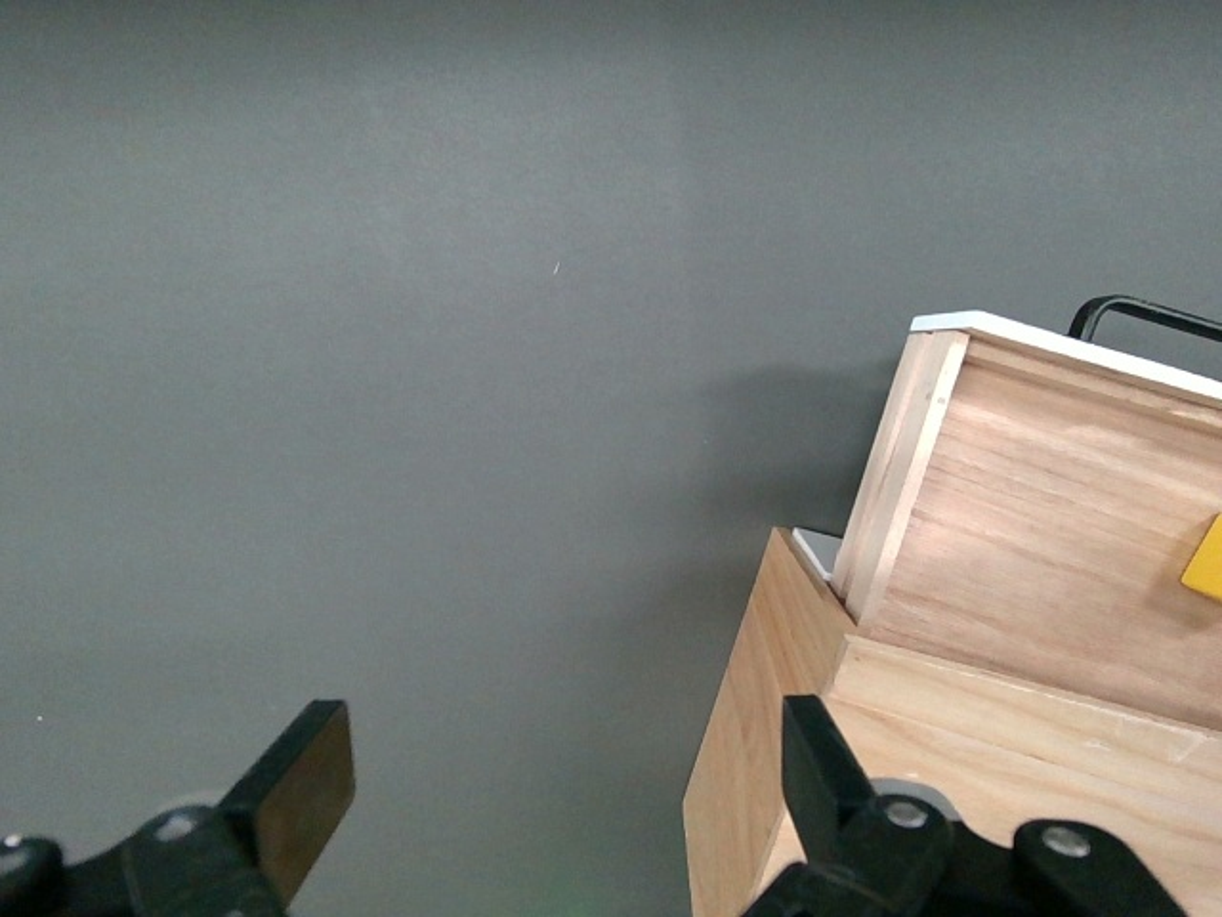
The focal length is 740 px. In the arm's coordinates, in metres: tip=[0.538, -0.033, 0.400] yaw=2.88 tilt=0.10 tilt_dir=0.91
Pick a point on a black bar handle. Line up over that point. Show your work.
Black bar handle: pixel (1135, 306)
Going straight down, the gripper lands at: (624, 451)
Offset right in the image ≈ 0.286 m
Offset up in the image ≈ 0.100 m
Image right, in the arm's axes = (cos(yaw), sin(yaw)) = (cos(2.88), sin(2.88)) = (-0.966, 0.259)
Image up, in the arm's axes = (-sin(yaw), cos(yaw)) = (-0.259, -0.966)
Move = offset right × image right + offset up × image up = 0.286 × (-0.966, 0.259) + 0.100 × (-0.259, -0.966) = (-0.302, -0.023) m
Goal = tip + move = (0.538, -0.033) + (-0.302, -0.023) = (0.236, -0.056) m
Length of the move = √((-0.302)² + (-0.023)²) = 0.303 m
Already lined up (within 0.02 m)? 0.303 ≥ 0.02, so no
